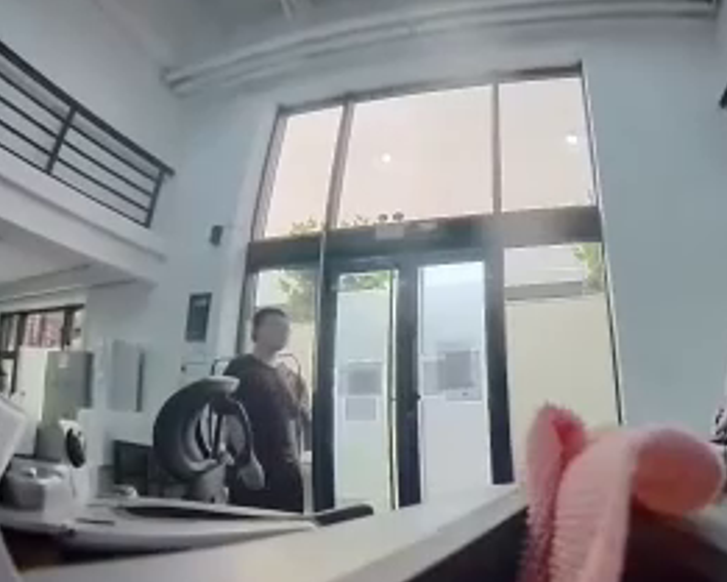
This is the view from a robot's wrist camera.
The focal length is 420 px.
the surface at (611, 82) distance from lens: 3.23 metres
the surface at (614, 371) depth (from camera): 2.82 metres
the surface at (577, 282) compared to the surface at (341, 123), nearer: the surface at (577, 282)
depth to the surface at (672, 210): 2.68 metres
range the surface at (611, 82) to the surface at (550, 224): 1.58 metres
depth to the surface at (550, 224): 3.38 metres
